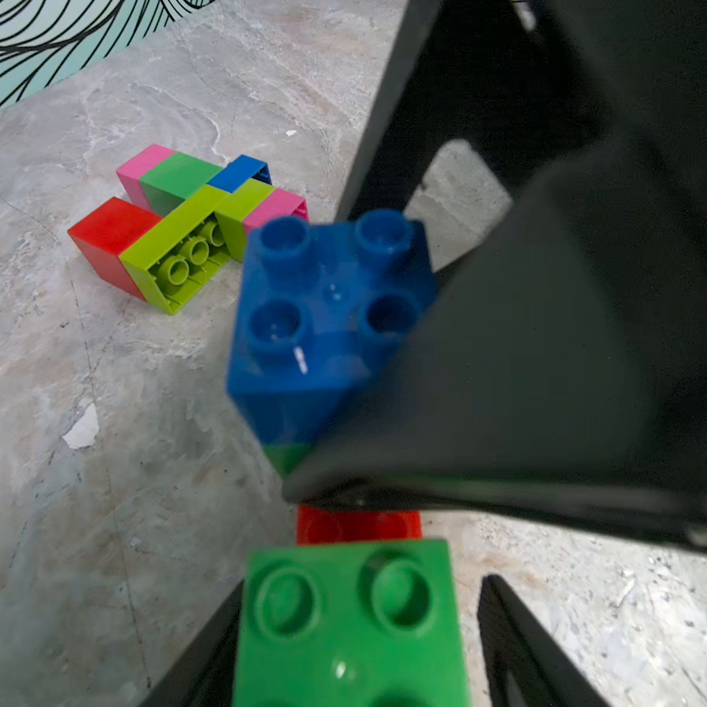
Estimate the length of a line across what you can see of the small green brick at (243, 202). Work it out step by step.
Real span ≈ 3.7 cm
Opposite edges: (226, 242), (254, 180)
Span in pixels = √((254 − 226)² + (242 − 180)²) = 68 px
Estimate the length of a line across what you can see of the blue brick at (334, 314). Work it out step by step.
Real span ≈ 3.3 cm
Opposite edges: (317, 435), (348, 223)
Span in pixels = √((348 − 317)² + (435 − 223)²) = 214 px
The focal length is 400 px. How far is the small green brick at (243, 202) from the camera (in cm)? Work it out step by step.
Depth = focal length × real span ÷ span in pixels = 400 × 3.7 ÷ 68 = 21.8 cm
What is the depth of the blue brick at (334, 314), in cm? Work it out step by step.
Depth = focal length × real span ÷ span in pixels = 400 × 3.3 ÷ 214 = 6.2 cm
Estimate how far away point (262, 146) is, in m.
0.304
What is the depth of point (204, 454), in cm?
17.2
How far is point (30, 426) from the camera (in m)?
0.183
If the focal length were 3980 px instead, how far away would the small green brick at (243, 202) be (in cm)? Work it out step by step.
Depth = focal length × real span ÷ span in pixels = 3980 × 3.7 ÷ 68 = 216.6 cm
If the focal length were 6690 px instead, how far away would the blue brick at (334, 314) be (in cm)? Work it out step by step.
Depth = focal length × real span ÷ span in pixels = 6690 × 3.3 ÷ 214 = 103.2 cm
